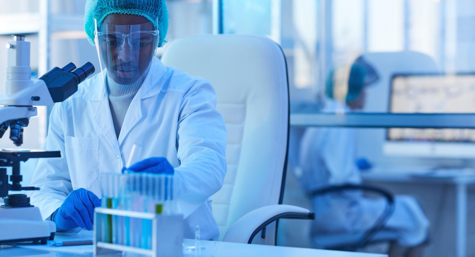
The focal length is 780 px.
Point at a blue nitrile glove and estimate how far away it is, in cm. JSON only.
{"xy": [76, 210], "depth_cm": 194.5}
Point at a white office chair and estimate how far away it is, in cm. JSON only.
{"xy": [245, 127], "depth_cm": 244.0}
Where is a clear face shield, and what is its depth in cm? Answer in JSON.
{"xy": [125, 51], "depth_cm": 207.8}
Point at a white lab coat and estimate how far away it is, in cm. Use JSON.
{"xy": [148, 125], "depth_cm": 226.1}
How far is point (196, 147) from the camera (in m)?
2.028
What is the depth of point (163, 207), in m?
1.601
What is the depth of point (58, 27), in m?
3.276
